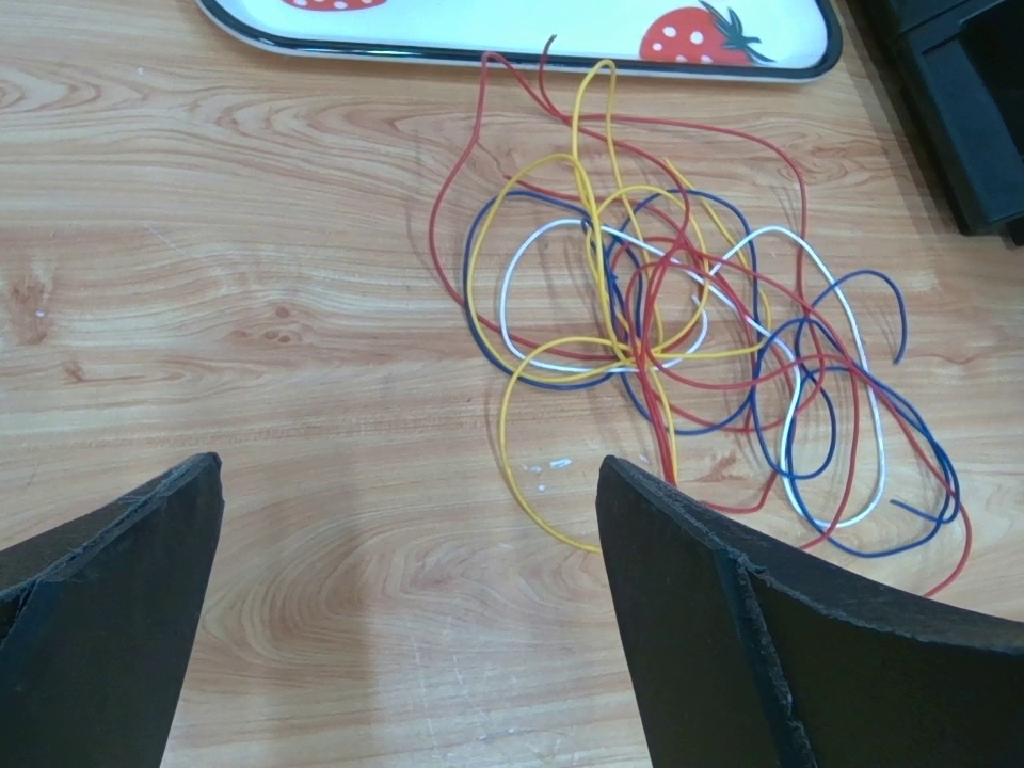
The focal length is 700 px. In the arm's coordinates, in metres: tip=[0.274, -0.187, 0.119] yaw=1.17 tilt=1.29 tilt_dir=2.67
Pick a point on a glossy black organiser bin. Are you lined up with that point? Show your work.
Glossy black organiser bin: at (987, 54)
Going straight down, the gripper lands at: (341, 560)
Error right in the picture ≈ 0.319 m
Error up in the picture ≈ 0.264 m
Picture right, in the arm's axes = (cos(yaw), sin(yaw)) = (cos(1.17), sin(1.17)) = (0.390, 0.921)
Picture up, in the arm's axes = (-sin(yaw), cos(yaw)) = (-0.921, 0.390)
Move = error right × picture right + error up × picture up = 0.319 × (0.390, 0.921) + 0.264 × (-0.921, 0.390) = (-0.119, 0.397) m
Target = tip + move = (0.274, -0.187) + (-0.119, 0.397) = (0.155, 0.210) m
Length of the move = √((-0.119)² + 0.397²) = 0.414 m
Lined up (within 0.02 m)? 0.414 ≥ 0.02, so no
